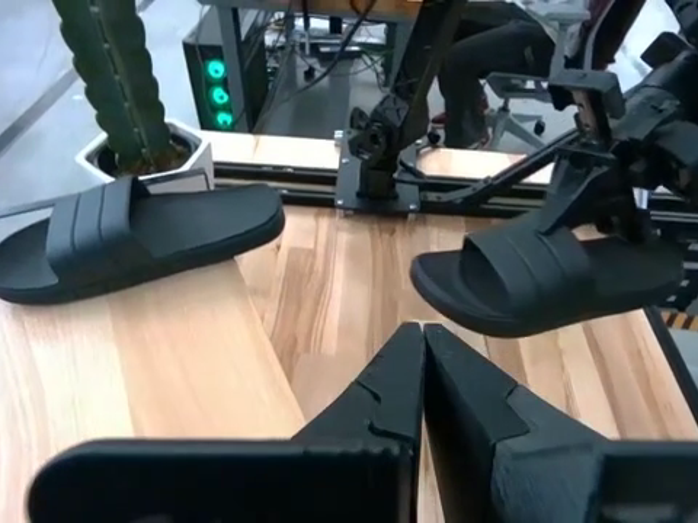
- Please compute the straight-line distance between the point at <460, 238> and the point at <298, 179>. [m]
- The point at <460, 238> and the point at <298, 179> are 0.272 metres apart.
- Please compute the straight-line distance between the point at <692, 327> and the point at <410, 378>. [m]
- The point at <692, 327> and the point at <410, 378> are 2.057 metres apart.
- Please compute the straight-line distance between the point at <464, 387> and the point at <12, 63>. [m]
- The point at <464, 387> and the point at <12, 63> are 3.766 metres apart.
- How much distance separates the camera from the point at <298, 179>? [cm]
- Along the camera's viewing axis, the point at <298, 179> is 76.0 centimetres out.
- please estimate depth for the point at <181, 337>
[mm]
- The point at <181, 337> lies at roughly 386 millimetres from the camera.
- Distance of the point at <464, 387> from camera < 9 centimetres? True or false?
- True
